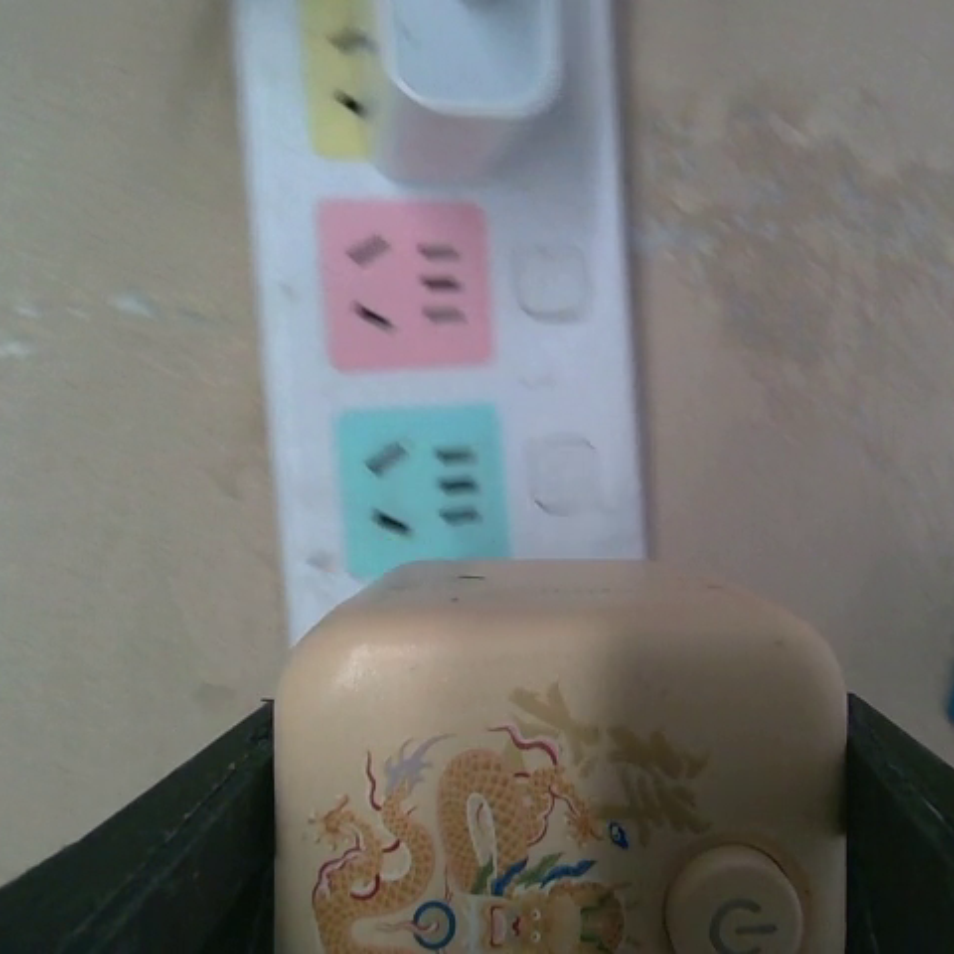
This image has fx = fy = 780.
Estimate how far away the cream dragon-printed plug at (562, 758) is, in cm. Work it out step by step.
Actual span ~ 5.8 cm
Edge pixels: (277, 758), (843, 758)
Span in the image = 843 - 277 = 566 px
Distance from the camera = focal length * actual span / span in the image = 780 * 5.8 / 566 = 8.0 cm
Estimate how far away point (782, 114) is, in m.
0.237
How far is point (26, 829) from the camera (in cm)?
16.3
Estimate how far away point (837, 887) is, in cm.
8.1
